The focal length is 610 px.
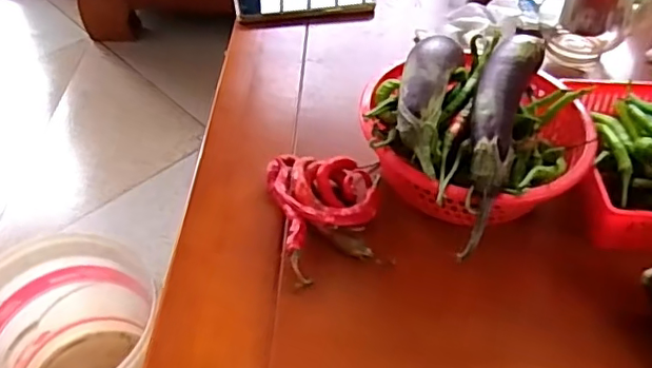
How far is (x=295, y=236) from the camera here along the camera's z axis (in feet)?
1.55

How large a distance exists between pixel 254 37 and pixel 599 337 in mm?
457

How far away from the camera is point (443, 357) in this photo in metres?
0.43

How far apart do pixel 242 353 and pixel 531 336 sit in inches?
7.89

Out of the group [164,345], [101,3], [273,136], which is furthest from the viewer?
[101,3]

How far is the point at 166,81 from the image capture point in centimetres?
167.4

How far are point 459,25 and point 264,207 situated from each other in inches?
13.63

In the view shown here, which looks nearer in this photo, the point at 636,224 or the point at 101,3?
the point at 636,224

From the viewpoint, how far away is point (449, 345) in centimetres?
43.8

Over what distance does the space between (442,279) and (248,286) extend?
0.479 ft

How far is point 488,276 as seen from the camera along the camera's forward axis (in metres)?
0.47

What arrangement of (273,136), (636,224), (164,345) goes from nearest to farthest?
1. (164,345)
2. (636,224)
3. (273,136)

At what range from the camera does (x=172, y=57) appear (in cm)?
167.1

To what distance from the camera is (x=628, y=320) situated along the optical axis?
43.9 centimetres

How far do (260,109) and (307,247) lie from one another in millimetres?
181

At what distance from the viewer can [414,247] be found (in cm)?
47.7

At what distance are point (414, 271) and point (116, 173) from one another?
1.30 metres

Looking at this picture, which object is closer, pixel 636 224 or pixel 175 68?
pixel 636 224

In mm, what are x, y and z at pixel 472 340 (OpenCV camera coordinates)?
(102, 109, 439)

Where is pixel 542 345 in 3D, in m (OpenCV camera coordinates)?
(0.149, 0.110, 0.433)

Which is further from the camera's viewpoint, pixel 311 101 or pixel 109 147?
pixel 109 147

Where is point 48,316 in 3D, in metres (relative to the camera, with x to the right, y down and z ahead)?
(-0.436, 0.208, 0.949)

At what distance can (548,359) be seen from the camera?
0.43 m
